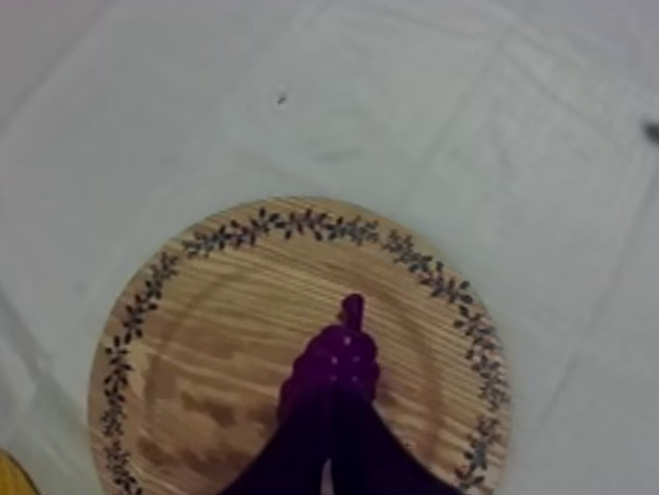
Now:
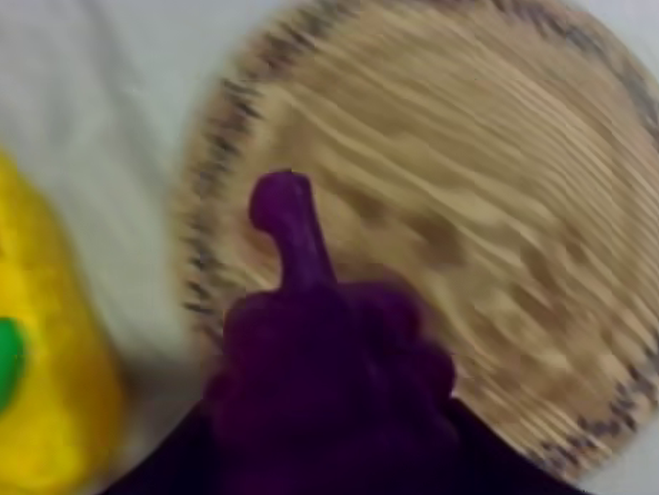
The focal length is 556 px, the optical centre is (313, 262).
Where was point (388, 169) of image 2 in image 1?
[229, 383]
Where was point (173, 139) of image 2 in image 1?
[81, 396]
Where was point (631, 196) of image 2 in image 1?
[419, 341]
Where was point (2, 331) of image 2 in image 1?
out of view
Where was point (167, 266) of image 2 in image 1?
[104, 487]
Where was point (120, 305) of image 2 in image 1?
out of view
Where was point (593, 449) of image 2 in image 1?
out of view
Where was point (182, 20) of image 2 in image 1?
[62, 302]
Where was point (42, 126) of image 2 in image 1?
out of view
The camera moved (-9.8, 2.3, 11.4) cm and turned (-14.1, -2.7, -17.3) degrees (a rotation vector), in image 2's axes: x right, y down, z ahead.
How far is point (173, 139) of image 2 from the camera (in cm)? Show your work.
Same point in image 1: (81, 396)
Lens distortion: too large to triangulate
Depth ≈ 34.0 cm
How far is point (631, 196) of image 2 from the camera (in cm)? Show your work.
Same point in image 1: (419, 341)
Lens distortion: too large to triangulate
Depth ≈ 28.9 cm
